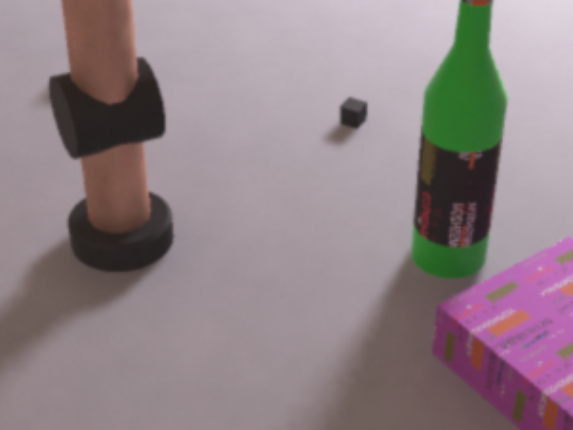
how far is it the bottle seen at column 461, row 143 to pixel column 528, row 292
Use cm. Digits only.

14.6

how far is it pixel column 497, row 324 to pixel column 427, row 162
Use cm. Digits only.

17.1

Where along the depth axis is pixel column 528, row 292, counting from the camera? Use cm. Digits only.

104.4

